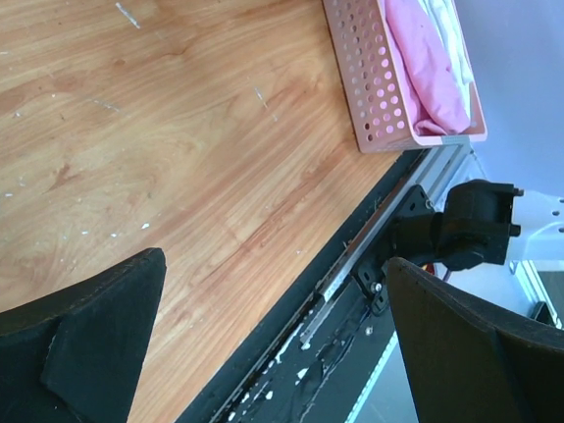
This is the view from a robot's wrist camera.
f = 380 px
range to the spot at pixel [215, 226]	13.9 inches
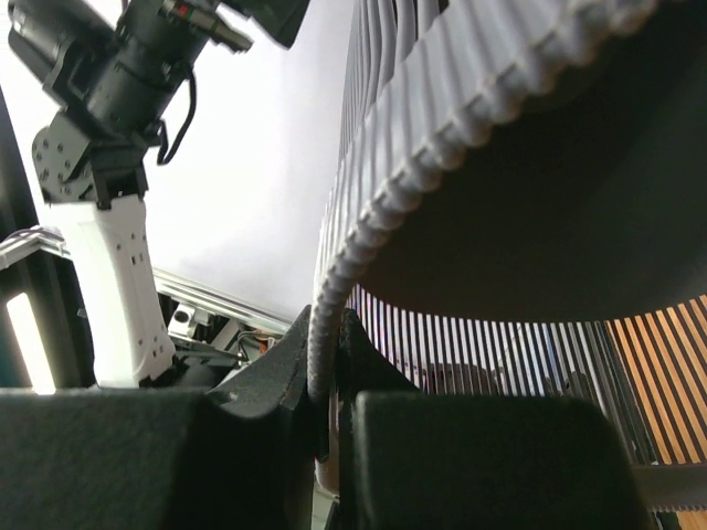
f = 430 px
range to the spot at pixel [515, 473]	1.2 inches
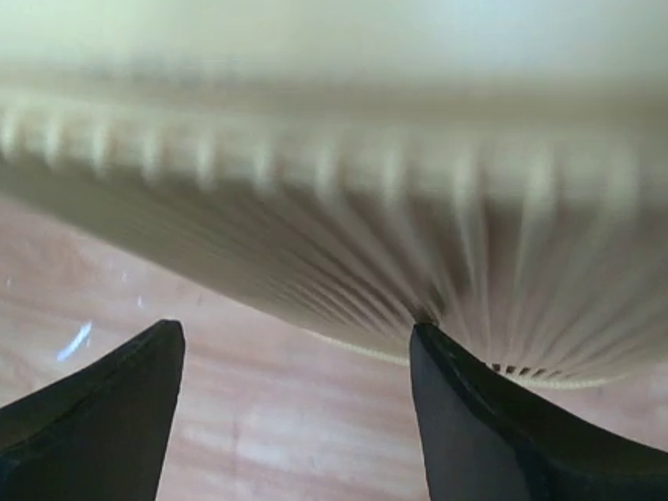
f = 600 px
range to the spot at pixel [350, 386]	13.5 inches
